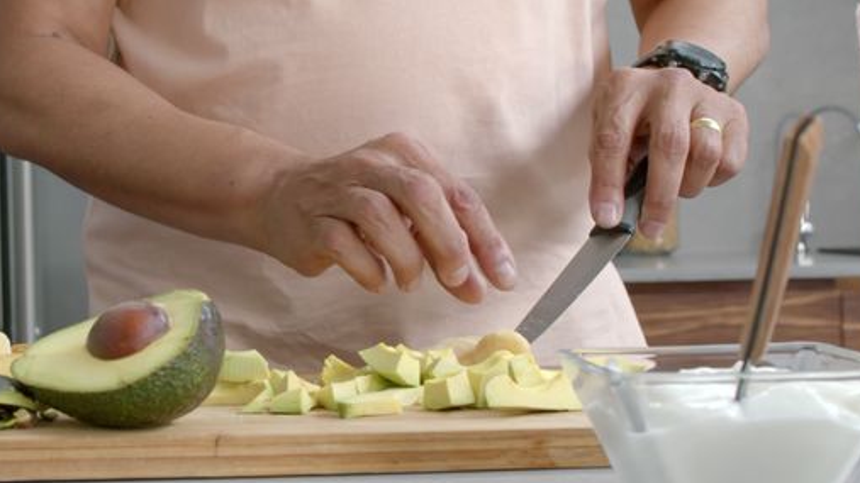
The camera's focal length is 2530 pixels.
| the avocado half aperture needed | 6.1 centimeters. |
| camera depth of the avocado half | 120.8 centimeters. |
